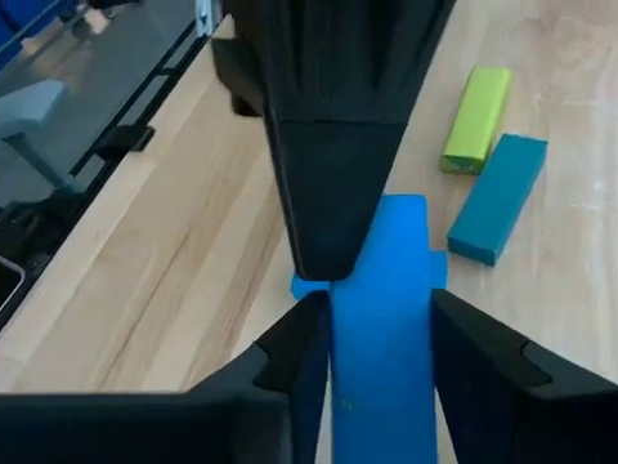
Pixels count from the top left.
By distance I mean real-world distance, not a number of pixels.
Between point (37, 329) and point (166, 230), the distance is 104 mm.
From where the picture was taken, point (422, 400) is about 96 mm away.
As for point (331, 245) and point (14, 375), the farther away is point (14, 375).
